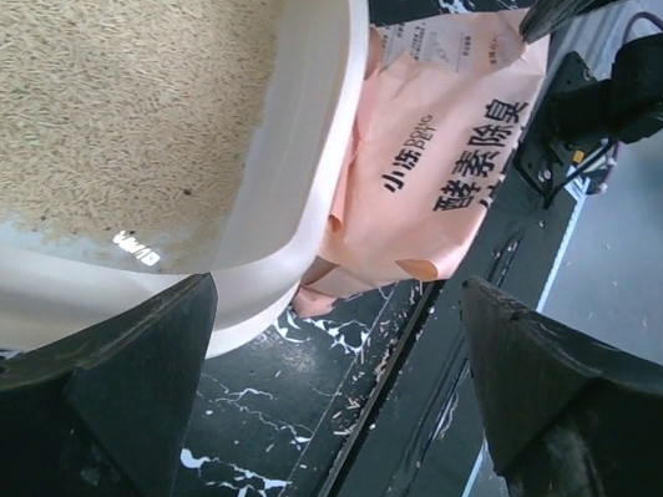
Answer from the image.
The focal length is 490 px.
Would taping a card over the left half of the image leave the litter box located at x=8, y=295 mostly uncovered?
no

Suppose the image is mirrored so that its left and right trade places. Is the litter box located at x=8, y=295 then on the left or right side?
right

